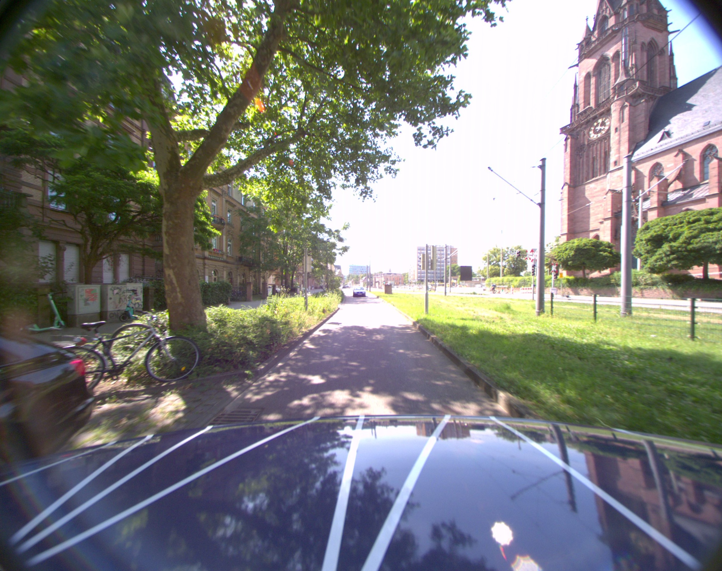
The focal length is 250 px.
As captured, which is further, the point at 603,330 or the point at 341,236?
the point at 341,236

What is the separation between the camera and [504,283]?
51322 mm

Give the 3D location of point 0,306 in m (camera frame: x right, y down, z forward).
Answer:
(-9.53, 0.48, 6.67)

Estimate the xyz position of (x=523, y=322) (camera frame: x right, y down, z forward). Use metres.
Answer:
(6.75, 1.43, 10.60)

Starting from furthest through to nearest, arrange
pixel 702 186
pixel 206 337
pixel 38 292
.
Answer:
pixel 702 186, pixel 38 292, pixel 206 337

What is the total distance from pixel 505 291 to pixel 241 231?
44.0m

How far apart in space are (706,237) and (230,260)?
45228mm

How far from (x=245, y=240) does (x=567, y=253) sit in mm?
41237

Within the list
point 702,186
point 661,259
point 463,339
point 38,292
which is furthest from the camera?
point 702,186

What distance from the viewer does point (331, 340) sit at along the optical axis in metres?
7.70

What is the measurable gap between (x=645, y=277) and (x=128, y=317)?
137ft

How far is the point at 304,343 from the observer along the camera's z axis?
7360mm

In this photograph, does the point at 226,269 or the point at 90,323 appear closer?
the point at 90,323

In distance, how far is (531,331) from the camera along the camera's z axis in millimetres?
8279

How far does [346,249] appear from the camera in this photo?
34.2 m

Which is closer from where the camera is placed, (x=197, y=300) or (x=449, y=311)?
(x=197, y=300)

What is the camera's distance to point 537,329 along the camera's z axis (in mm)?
8955

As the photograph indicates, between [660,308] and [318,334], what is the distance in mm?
23528

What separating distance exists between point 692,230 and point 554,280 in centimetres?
1761

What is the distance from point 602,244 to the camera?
3242cm

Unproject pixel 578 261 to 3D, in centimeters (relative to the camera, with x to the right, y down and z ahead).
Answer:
(2723, -344, 3198)

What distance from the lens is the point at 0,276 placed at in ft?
22.8

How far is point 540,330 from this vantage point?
8.46 metres
